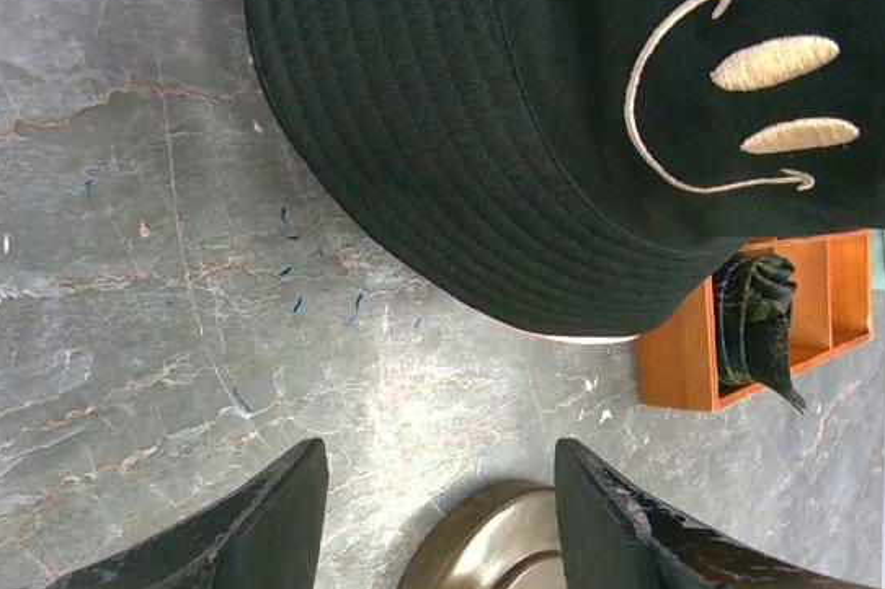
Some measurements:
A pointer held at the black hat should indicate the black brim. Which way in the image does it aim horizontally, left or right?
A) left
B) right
A) left

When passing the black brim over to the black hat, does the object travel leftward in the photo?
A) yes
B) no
B) no

